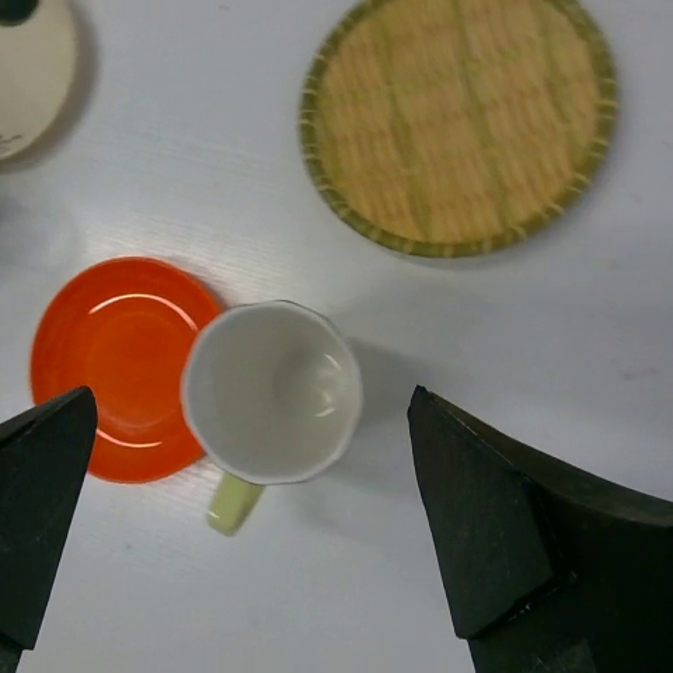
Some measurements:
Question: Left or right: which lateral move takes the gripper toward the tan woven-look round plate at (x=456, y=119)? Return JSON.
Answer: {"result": "right"}

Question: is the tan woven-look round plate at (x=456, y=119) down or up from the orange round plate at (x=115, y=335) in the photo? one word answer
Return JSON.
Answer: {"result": "up"}

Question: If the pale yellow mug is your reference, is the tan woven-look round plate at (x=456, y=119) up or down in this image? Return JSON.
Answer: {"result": "up"}

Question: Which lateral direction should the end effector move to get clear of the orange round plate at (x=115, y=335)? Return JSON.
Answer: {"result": "right"}

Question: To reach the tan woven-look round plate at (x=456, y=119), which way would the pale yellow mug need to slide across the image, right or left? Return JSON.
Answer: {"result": "right"}

